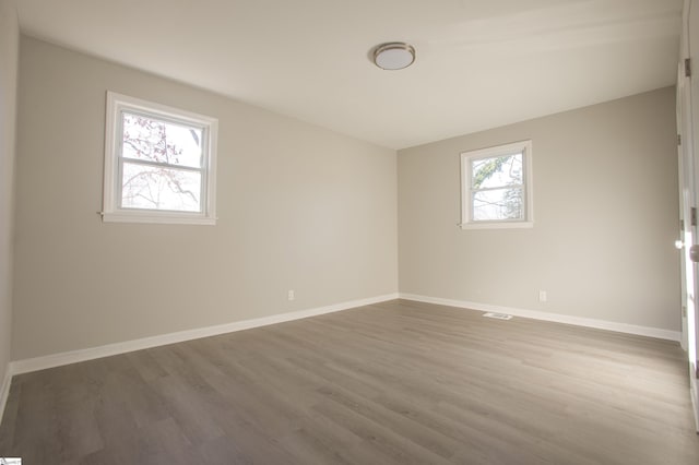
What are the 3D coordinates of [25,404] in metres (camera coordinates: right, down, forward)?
(-2.03, 1.08, 2.04)

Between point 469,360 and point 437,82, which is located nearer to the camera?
point 469,360

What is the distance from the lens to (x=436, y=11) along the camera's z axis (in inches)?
94.2

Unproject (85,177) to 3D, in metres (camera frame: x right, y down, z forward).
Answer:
(-2.32, -0.48, 2.86)

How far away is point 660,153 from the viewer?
353cm

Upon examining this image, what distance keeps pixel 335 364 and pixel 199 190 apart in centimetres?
237

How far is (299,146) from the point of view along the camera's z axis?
4527 mm

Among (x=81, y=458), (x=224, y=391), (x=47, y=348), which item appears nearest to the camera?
(x=81, y=458)

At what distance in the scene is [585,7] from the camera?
7.67ft

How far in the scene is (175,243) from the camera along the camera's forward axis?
132 inches

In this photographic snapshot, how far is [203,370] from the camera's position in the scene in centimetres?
259

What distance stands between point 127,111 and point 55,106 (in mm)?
538

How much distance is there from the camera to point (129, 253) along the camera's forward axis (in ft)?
10.1

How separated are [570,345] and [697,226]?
73.7 inches

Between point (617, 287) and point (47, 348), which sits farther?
point (617, 287)

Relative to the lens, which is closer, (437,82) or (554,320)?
(437,82)

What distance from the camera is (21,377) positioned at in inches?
96.7

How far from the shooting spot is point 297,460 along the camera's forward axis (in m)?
1.52

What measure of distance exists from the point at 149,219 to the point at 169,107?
1.18m

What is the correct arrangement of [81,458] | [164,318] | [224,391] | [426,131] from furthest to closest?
[426,131], [164,318], [224,391], [81,458]

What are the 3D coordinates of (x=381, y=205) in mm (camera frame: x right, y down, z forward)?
(571, -474, 5781)

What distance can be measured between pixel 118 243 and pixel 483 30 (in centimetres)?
365

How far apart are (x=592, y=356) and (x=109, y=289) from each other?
172 inches
